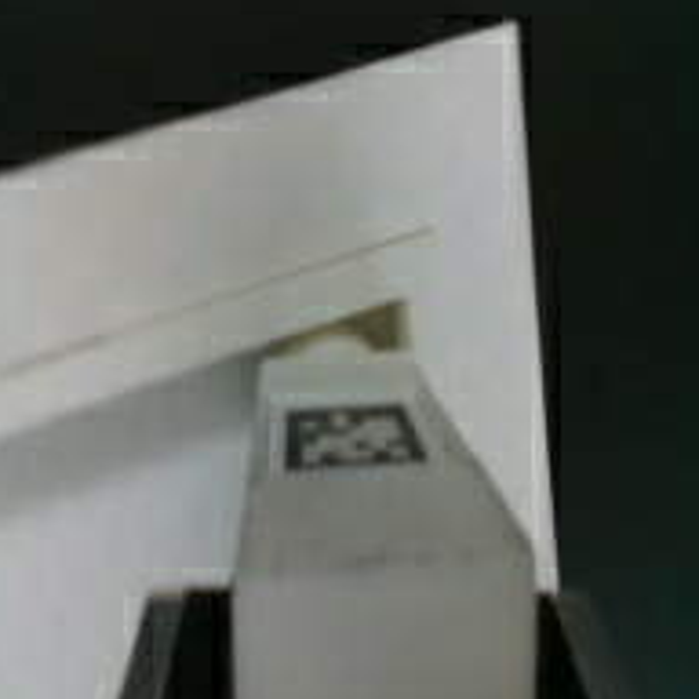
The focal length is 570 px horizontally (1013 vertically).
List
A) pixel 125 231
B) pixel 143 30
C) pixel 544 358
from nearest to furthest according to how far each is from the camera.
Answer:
pixel 125 231 → pixel 143 30 → pixel 544 358

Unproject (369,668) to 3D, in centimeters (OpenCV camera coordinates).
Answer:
(0.2, 1.9, 6.2)

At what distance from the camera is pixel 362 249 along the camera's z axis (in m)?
0.121

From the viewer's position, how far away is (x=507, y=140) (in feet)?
0.401

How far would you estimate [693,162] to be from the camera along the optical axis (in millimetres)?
155

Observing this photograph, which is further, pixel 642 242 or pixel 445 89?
pixel 642 242

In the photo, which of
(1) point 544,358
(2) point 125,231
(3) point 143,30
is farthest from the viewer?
(1) point 544,358

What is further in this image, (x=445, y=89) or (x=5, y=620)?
(x=5, y=620)

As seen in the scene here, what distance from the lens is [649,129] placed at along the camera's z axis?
0.153 m

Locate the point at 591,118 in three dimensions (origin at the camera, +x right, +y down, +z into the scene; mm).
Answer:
(63, -34, 151)

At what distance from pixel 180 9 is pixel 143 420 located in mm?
58

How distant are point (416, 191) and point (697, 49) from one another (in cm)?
8.6

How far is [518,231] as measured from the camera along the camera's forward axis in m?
0.124

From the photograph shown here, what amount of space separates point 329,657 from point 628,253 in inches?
4.97

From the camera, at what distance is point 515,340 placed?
12.6cm

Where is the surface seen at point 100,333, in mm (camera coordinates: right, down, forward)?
(-51, -2, 117)

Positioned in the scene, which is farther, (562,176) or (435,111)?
(562,176)

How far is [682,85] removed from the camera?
153mm

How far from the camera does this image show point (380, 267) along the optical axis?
12.2 centimetres

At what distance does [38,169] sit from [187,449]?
0.172ft

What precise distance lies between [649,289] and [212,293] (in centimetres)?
11.6

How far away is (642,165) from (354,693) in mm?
129

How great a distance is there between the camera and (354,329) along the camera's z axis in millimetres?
129
